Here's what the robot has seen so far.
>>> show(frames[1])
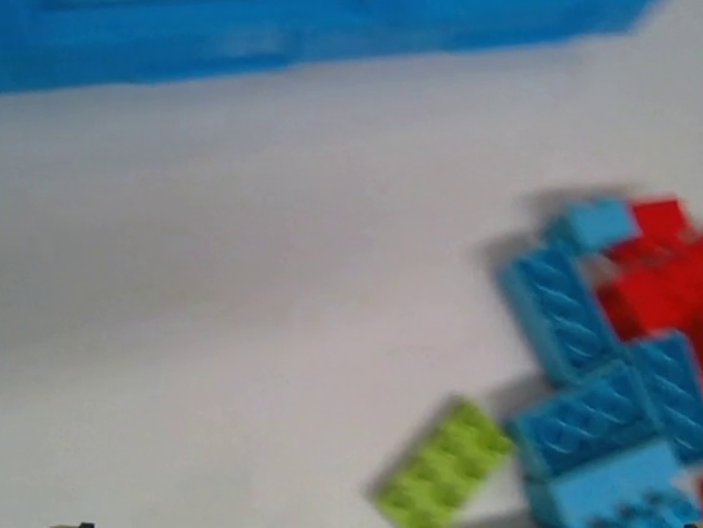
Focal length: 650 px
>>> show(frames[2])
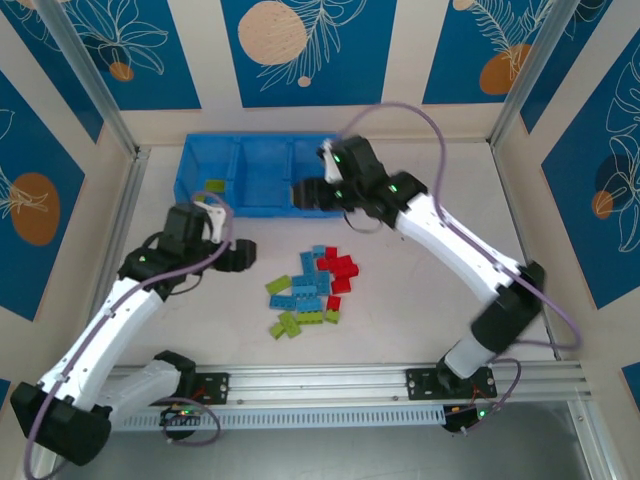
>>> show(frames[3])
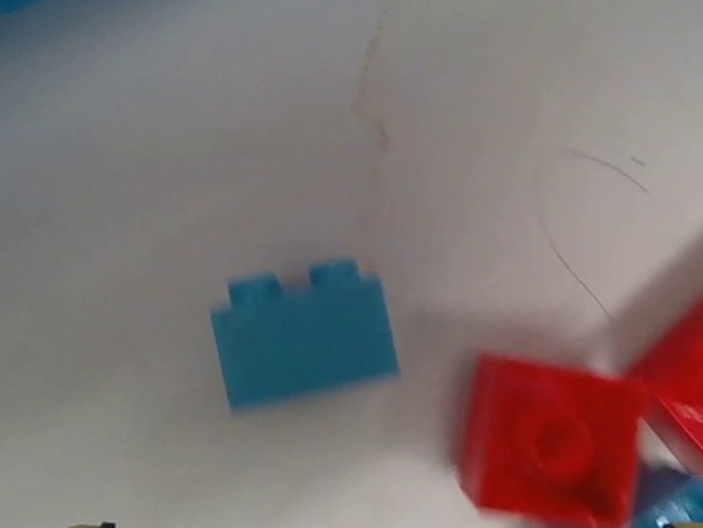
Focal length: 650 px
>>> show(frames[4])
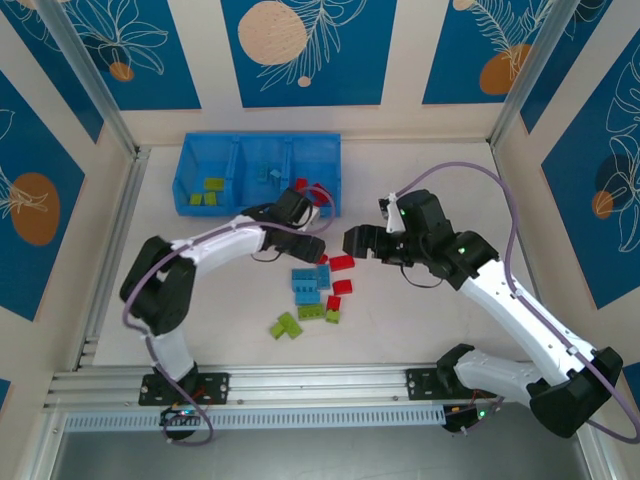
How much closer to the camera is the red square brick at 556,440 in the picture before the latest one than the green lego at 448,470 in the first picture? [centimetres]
15.4 centimetres
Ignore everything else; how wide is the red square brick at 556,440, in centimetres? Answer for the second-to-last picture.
Around 3.8 centimetres
